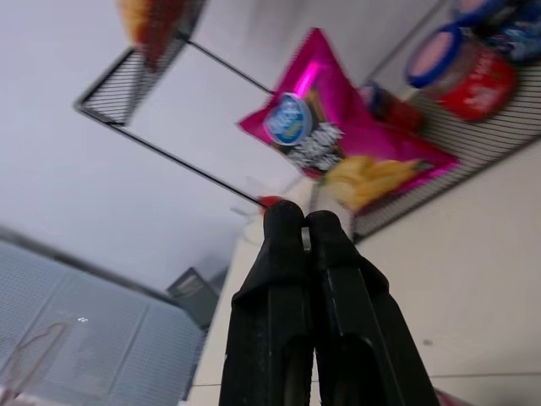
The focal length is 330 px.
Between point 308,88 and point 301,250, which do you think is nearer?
point 301,250

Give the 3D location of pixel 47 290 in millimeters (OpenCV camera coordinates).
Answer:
(-903, 356, 1343)

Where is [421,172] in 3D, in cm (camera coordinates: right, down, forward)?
(15.5, -3.1, 33.0)

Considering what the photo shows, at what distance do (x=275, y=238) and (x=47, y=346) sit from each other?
1576 millimetres

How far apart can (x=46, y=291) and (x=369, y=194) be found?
1.463 m

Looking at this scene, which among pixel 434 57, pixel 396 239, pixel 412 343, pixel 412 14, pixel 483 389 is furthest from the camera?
pixel 412 14

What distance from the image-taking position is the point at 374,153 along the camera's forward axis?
0.319 m

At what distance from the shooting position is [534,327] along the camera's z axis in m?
0.201

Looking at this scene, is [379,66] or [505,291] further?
[379,66]

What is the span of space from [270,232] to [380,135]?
261mm

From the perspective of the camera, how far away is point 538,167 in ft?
0.811

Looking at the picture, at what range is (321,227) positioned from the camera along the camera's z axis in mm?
88

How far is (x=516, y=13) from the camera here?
0.866 ft

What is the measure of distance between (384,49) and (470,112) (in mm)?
200

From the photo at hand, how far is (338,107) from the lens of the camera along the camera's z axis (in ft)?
1.009

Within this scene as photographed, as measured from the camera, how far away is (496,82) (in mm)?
285

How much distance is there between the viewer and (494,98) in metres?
0.291

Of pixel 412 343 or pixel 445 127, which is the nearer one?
pixel 412 343

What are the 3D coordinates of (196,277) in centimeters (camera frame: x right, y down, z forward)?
(-22.4, 23.6, 105.2)

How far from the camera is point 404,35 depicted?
0.433 metres

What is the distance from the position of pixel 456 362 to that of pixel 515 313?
0.173 ft

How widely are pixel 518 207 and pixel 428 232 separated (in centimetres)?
8.1

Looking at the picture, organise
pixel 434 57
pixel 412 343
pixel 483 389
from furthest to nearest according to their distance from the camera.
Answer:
1. pixel 434 57
2. pixel 483 389
3. pixel 412 343
